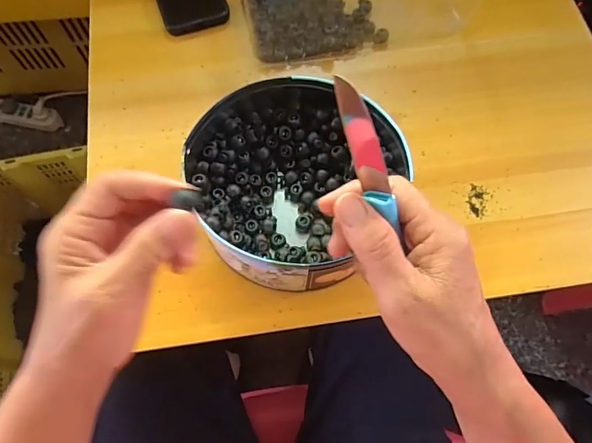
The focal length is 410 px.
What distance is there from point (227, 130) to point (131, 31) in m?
0.199

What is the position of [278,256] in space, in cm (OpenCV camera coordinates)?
(-1.6, 3.2, 38.1)

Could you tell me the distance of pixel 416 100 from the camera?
1.552 ft

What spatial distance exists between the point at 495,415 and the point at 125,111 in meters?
0.437

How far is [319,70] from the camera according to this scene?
486 millimetres

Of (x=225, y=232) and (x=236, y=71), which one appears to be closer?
(x=225, y=232)

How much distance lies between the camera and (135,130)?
447mm

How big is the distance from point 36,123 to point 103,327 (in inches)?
39.75

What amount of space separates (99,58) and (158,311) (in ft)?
0.988

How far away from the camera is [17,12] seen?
807 millimetres

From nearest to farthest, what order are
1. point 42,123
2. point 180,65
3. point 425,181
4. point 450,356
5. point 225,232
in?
point 450,356, point 225,232, point 425,181, point 180,65, point 42,123

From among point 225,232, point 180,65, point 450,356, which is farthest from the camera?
point 180,65

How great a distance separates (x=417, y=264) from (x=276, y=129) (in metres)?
0.229

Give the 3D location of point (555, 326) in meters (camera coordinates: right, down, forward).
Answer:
(0.559, 0.227, 0.901)

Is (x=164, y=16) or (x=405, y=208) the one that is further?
(x=164, y=16)

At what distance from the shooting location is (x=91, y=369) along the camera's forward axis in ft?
0.770

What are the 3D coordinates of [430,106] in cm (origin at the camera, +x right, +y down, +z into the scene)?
(15.1, -12.9, 47.2)

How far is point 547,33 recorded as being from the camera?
0.507 m

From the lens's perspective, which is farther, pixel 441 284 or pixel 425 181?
pixel 425 181

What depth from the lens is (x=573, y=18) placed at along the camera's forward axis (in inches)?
20.46

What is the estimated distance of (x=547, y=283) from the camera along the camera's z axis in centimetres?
40.4

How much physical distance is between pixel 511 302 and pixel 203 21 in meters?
0.832

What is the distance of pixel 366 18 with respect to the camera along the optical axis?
50.6cm
